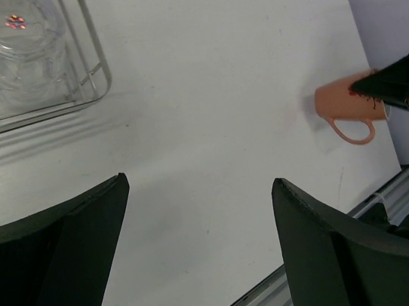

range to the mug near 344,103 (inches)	18.0
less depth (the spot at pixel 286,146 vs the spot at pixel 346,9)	spot at pixel 286,146
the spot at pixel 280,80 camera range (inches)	20.4
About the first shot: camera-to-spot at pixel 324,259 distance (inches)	3.2
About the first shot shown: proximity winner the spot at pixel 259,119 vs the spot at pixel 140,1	spot at pixel 140,1
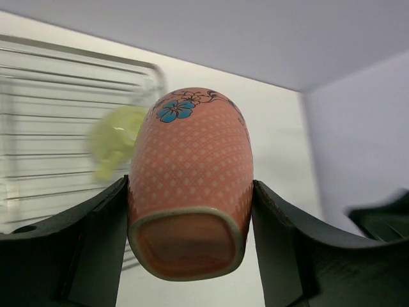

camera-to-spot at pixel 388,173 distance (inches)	29.6
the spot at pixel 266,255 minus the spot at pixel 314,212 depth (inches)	-29.0
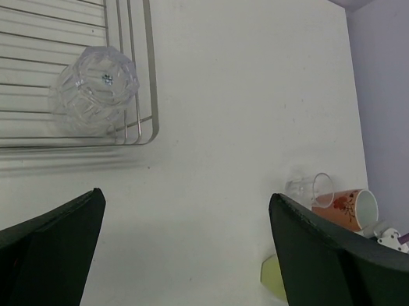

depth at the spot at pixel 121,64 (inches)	12.5
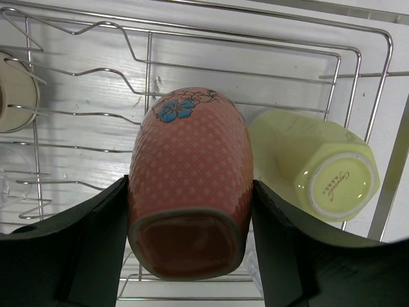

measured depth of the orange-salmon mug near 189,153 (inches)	4.6
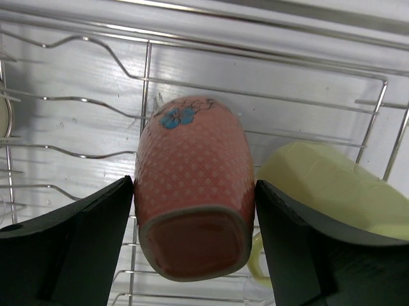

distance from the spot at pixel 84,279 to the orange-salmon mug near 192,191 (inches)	2.1
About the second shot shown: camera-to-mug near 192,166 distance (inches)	4.5
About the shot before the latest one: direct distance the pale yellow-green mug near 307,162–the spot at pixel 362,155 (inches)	1.4
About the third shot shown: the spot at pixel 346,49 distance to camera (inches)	31.7
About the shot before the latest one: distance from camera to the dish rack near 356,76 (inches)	10.4
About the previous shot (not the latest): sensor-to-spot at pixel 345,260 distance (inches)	2.0
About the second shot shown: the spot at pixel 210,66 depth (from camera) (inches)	25.8
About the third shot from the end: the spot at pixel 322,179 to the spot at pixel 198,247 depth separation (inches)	8.0
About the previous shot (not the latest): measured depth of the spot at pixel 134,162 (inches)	5.1
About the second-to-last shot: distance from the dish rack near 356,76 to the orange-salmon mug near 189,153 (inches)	9.5
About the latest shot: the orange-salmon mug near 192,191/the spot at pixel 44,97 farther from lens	spot at pixel 44,97
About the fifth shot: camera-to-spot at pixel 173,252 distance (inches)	4.6
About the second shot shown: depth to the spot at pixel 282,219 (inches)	3.6
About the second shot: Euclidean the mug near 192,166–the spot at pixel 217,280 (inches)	20.3
